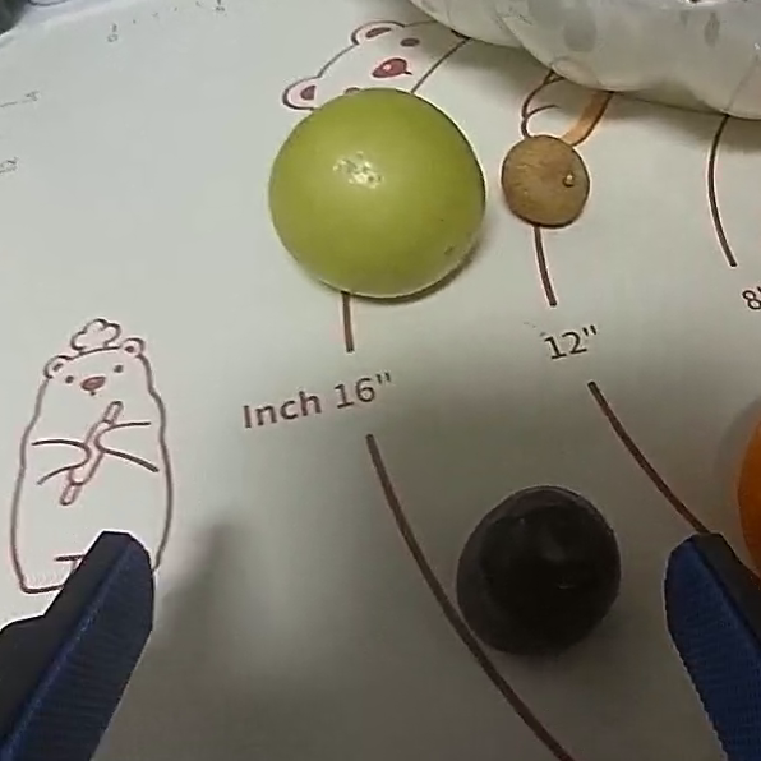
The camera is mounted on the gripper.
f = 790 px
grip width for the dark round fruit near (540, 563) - 3 cm.
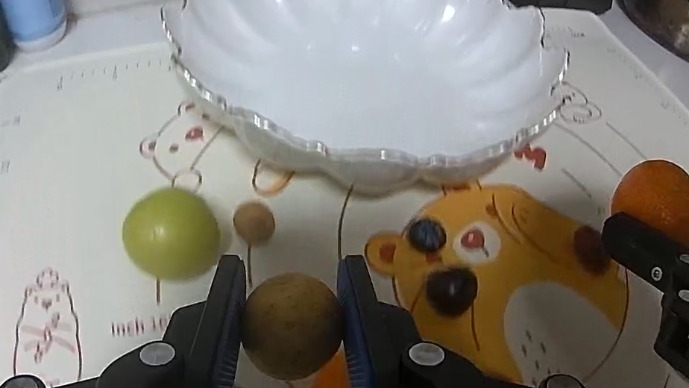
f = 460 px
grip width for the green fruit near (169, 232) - 5 cm.
